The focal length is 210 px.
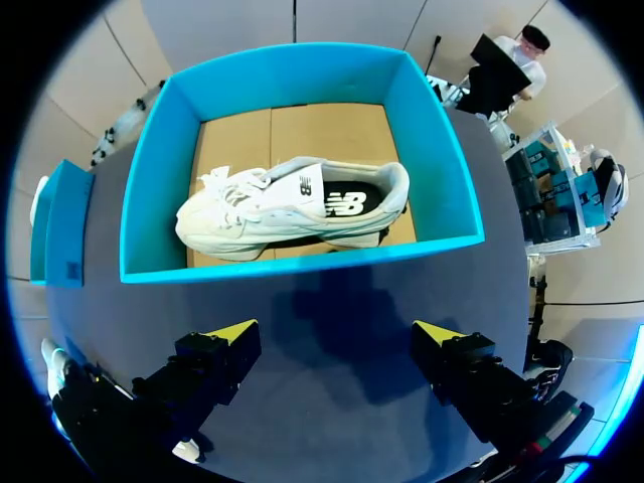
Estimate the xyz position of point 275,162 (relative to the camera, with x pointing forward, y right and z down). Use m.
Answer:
(0.300, -0.094, -0.131)

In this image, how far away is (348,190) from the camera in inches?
10.03

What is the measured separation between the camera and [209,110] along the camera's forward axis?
26.7 cm

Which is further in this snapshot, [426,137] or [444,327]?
[444,327]

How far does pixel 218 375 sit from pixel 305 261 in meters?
0.102

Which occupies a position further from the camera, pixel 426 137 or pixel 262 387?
pixel 262 387

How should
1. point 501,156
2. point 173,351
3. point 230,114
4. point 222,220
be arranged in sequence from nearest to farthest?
point 222,220 → point 173,351 → point 230,114 → point 501,156

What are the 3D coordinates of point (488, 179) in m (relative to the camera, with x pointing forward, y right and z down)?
(0.355, 0.330, -0.147)

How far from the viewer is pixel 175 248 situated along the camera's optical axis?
9.45 inches

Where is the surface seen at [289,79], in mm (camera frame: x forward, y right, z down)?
(252, -74, -265)

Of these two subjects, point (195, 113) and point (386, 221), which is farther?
point (195, 113)

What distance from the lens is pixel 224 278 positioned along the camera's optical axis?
0.490ft

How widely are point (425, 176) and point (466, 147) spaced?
0.226m

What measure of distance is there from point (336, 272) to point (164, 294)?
287 millimetres

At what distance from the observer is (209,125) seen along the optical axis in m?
0.293

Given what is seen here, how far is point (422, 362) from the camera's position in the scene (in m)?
0.088

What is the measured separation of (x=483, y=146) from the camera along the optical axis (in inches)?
14.58

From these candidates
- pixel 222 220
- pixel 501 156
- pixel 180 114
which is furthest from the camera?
pixel 501 156

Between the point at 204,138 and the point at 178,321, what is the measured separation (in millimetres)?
316

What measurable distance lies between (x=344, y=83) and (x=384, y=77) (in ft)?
0.226

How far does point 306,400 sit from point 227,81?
0.508 m

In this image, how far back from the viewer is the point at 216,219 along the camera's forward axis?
0.206 metres

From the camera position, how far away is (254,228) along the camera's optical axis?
0.655 feet
